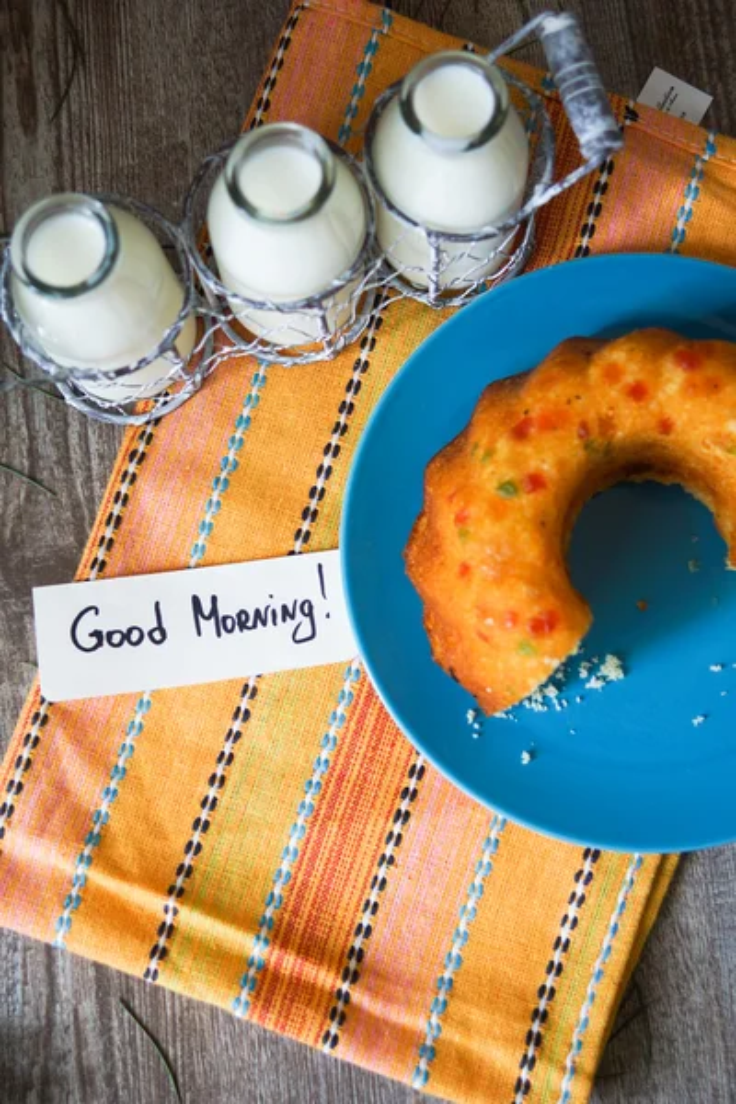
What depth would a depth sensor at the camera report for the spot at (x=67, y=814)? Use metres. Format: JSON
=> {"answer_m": 0.710}
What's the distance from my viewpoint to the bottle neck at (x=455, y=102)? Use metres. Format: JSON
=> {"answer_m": 0.588}
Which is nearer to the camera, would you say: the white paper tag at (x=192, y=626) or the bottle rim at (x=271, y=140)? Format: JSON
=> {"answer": "bottle rim"}
